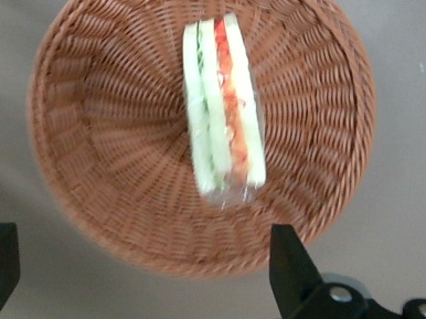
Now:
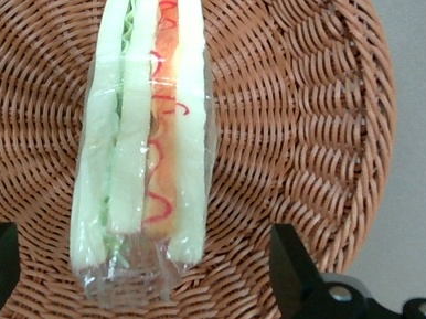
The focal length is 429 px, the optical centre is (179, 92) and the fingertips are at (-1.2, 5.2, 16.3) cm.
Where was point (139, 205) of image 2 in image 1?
[229, 158]
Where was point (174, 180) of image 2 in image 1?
[245, 143]
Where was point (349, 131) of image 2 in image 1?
[347, 97]
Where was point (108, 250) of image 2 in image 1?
[218, 181]
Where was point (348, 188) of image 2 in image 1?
[351, 132]
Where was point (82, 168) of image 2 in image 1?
[193, 144]
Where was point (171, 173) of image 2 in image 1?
[242, 139]
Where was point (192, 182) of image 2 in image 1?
[254, 143]
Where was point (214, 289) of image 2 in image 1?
[277, 210]
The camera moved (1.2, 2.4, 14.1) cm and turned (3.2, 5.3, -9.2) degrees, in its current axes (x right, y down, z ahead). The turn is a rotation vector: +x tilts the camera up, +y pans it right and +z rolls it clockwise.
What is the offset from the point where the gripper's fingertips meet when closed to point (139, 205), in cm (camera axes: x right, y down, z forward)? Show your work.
Same point in image 1: (229, 158)
Lens distortion: small
Corrected for the turn = (229, 158) rotated by (-3.2, -5.3, 9.2) degrees = (176, 186)
Disparity in x = 176 − 139 = 37 px
Pixels from centre = 176 − 179 = -3 px
Depth = (focal length × move right − pixels from centre × move ahead) / disparity = (429 × 1.2 − (-3) × 14.1) / 37 = (514.8 − (-42.3)) / 37 = 557.1 / 37 = 15.1 cm
Right of the camera = (x − centre x) × depth / focal length = (139 − 179) × 15.1 / 429 = -1.4 cm
Down from the camera = (y − centre y) × depth / focal length = (205 − 92) × 15.1 / 429 = 4.0 cm
From the fingertips = (right, down, depth) − fingertips = (-1.4, 4.0, 15.1) − (-1.2, 5.2, 16.3) = (-0.2, -1.2, -1.2) cm
If I closed now, would that point be between the fingertips? maybe
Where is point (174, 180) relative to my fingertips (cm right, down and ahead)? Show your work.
Same point in image 1: (245, 143)
Lens distortion: small, but there's too little parallax to triangulate reliably
Estimated depth ≈ 16.0 cm
Right of the camera = (x − centre x) × depth / focal length = (174 − 179) × 16.0 / 429 = -0.2 cm
Down from the camera = (y − centre y) × depth / focal length = (180 − 92) × 16.0 / 429 = 3.3 cm
From the fingertips = (right, down, depth) − fingertips = (-0.2, 3.3, 16.0) − (-1.2, 5.2, 16.3) = (1.0, -1.9, -0.3) cm
If I closed now, would that point be between the fingertips? no
